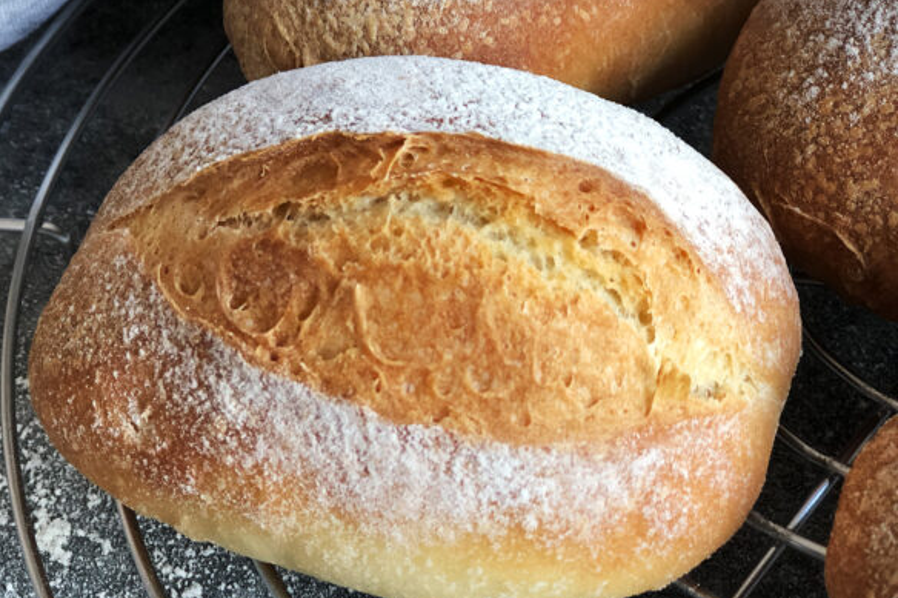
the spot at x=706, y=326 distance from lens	26 centimeters
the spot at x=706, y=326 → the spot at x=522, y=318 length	3 centimeters
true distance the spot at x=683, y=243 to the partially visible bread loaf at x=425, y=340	4 centimeters
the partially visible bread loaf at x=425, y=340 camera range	25 centimeters
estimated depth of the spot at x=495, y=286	25 centimeters
